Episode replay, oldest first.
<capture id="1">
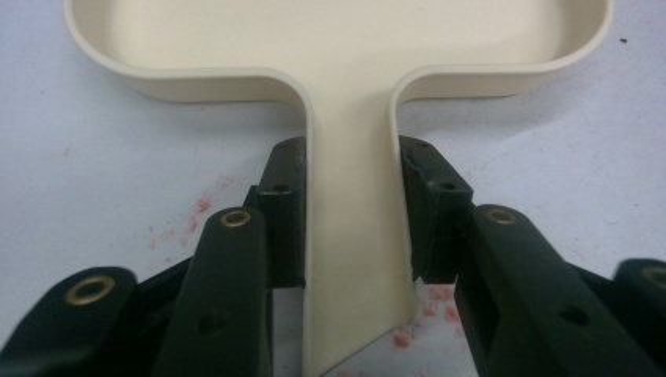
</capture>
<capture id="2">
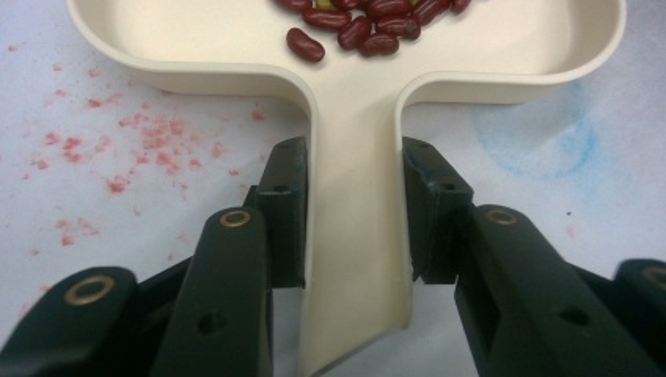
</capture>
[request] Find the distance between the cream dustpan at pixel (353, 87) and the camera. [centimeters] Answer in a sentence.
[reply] The z-distance from the camera to the cream dustpan at pixel (353, 87) is 11.0 cm.
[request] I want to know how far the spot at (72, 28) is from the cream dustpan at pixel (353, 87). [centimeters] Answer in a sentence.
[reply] The estimated distance from the cream dustpan at pixel (353, 87) to the spot at (72, 28) is 10.4 cm.
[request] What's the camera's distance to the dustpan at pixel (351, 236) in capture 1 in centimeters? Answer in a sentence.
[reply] The camera sees the dustpan at pixel (351, 236) in capture 1 at a depth of 9.7 cm.
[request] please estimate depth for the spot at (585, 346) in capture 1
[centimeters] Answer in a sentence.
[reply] Measured from the camera, the spot at (585, 346) in capture 1 is 4.2 cm away.
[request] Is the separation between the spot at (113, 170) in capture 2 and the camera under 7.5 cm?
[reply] No.
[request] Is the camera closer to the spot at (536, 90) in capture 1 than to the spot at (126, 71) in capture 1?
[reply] No.
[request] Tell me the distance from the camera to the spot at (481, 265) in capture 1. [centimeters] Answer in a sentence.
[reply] In camera coordinates, the spot at (481, 265) in capture 1 has a depth of 6.1 cm.
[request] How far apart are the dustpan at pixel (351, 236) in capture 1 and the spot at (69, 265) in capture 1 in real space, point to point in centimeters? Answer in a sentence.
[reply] The distance of the dustpan at pixel (351, 236) in capture 1 from the spot at (69, 265) in capture 1 is about 8.6 cm.
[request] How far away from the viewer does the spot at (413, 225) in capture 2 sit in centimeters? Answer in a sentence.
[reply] The spot at (413, 225) in capture 2 is at a depth of 8.0 cm.
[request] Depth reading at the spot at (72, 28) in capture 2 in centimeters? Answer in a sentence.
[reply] The range from the camera to the spot at (72, 28) in capture 2 is 12.1 cm.
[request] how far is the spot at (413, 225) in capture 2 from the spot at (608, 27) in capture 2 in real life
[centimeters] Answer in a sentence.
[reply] The straight-line distance between the spot at (608, 27) in capture 2 and the spot at (413, 225) in capture 2 is 8.9 cm.
